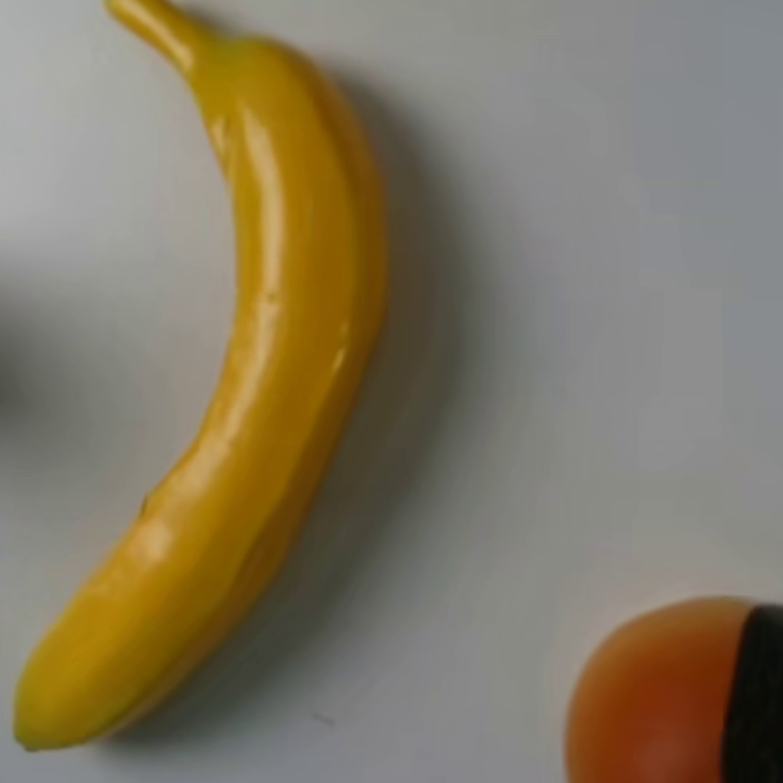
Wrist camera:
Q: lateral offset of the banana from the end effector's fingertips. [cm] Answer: left 2.3
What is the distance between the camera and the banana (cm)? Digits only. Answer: 22.0
